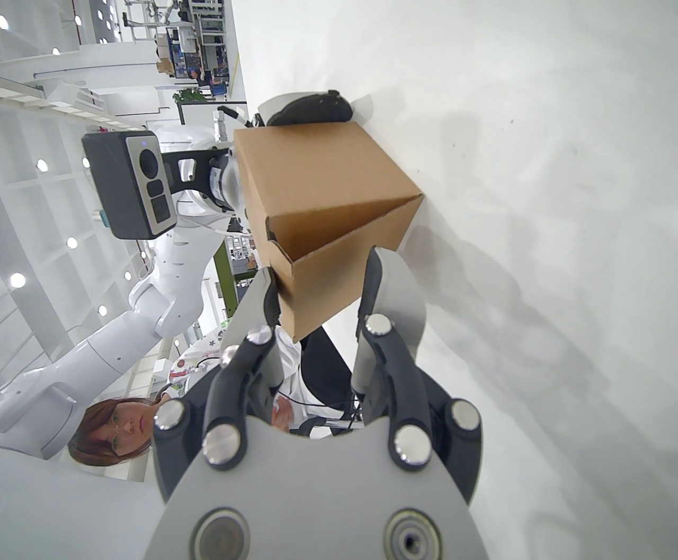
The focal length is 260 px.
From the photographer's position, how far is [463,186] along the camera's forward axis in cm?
10.2

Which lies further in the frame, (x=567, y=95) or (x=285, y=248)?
(x=285, y=248)

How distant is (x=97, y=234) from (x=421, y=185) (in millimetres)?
7399

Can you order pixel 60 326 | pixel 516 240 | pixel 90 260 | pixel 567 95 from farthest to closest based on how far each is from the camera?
pixel 90 260 → pixel 60 326 → pixel 516 240 → pixel 567 95

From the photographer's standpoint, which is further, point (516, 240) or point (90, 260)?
point (90, 260)

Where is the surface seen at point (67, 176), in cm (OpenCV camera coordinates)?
(-531.3, -183.6, 463.3)

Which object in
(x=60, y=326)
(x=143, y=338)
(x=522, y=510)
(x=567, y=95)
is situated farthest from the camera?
(x=60, y=326)

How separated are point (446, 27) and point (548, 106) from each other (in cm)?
5.4

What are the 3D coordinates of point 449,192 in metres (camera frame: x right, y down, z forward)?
(0.052, -0.034, 0.109)

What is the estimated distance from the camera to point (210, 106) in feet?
4.730

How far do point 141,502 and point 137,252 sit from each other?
26.027ft

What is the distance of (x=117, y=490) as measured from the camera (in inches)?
10.55

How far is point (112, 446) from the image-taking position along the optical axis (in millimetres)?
563

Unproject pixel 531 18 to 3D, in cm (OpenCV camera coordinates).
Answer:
(5.8, -7.2, 6.3)

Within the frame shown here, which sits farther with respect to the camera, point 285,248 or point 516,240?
point 285,248

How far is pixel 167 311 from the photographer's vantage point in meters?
0.430

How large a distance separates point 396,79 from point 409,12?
0.087ft

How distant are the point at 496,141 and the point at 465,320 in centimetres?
7.8

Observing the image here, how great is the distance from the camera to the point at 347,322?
28.3 centimetres

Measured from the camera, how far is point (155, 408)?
682 mm

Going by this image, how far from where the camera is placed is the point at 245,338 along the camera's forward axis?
8.5 centimetres

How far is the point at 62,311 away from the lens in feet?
13.357

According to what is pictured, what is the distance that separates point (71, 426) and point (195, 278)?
322 millimetres
